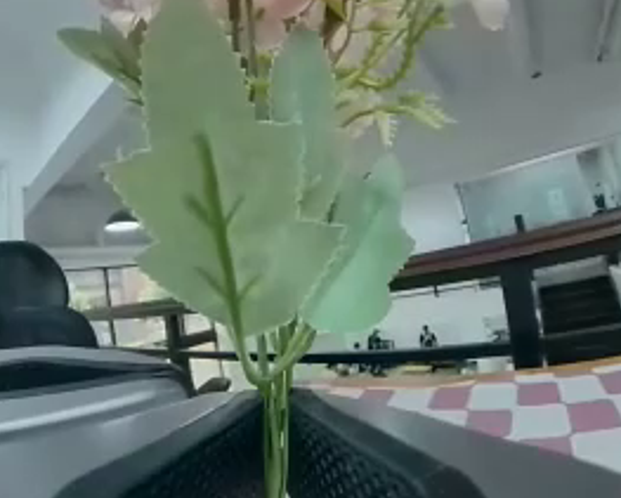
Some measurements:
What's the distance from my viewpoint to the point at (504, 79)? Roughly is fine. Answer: Relative to the camera, the point at (504, 79) sits at a depth of 5.2 metres.
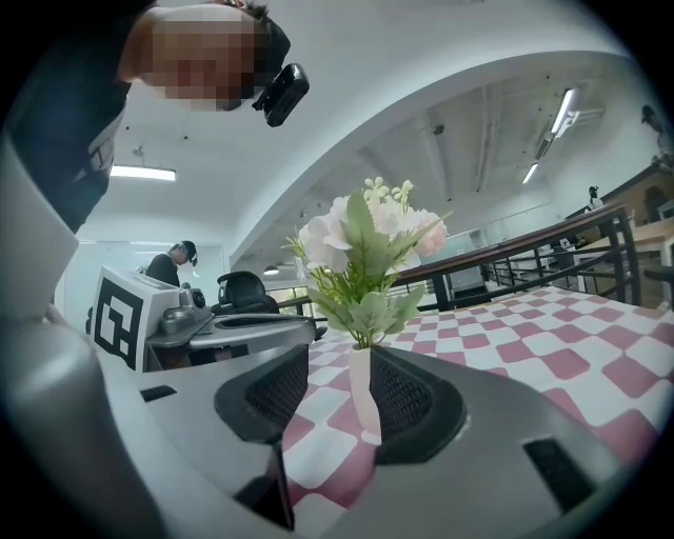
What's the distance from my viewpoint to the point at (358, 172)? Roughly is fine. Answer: Relative to the camera, the point at (358, 172) sits at a depth of 3.5 metres.
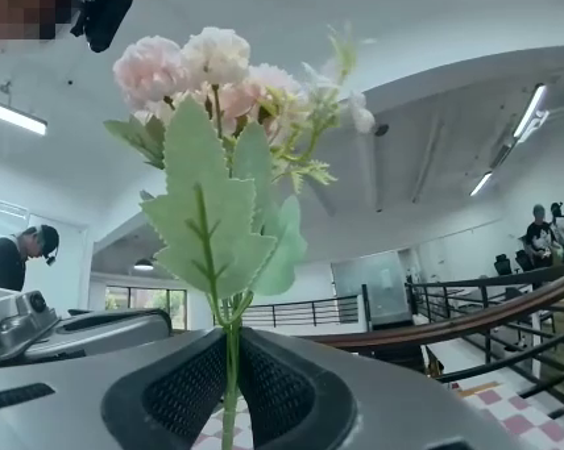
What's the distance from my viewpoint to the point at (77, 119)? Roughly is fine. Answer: Relative to the camera, the point at (77, 119) sits at a depth of 1.9 metres.
